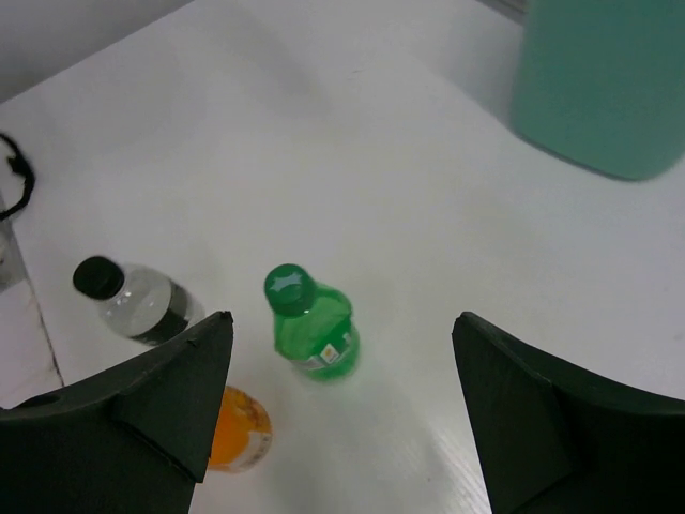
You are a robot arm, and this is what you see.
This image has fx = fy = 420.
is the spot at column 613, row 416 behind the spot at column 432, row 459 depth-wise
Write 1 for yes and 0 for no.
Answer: 0
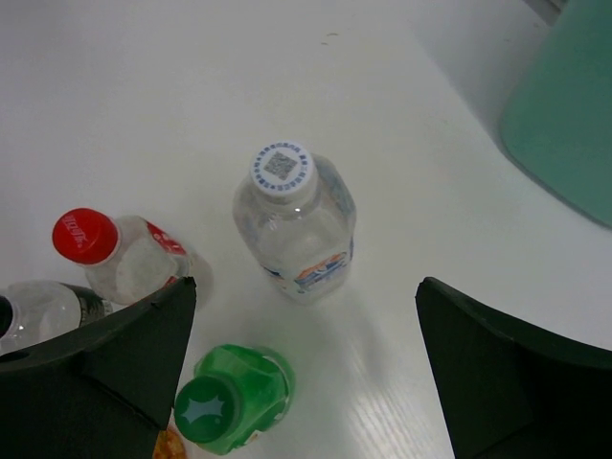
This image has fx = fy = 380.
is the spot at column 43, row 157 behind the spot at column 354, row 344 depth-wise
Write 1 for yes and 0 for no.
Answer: 1
